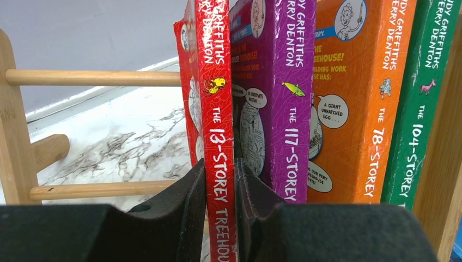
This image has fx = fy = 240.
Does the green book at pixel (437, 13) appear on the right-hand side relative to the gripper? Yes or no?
yes
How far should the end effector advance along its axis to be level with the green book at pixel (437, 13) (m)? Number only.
0.044
